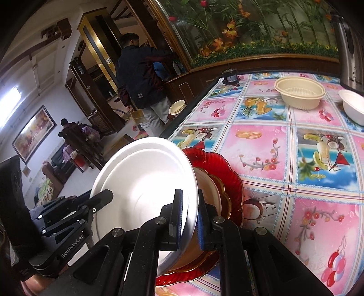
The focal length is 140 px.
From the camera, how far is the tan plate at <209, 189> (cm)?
It's 14.8 cm away.

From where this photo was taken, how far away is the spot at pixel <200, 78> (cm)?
Looks like 128.7 cm.

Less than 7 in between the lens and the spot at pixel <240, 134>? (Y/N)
N

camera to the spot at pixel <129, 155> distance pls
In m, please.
The depth is 0.169 m.

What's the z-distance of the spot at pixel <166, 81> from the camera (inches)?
Close to 52.8 in.

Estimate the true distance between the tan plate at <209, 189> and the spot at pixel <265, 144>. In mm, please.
They're about 149 mm apart.

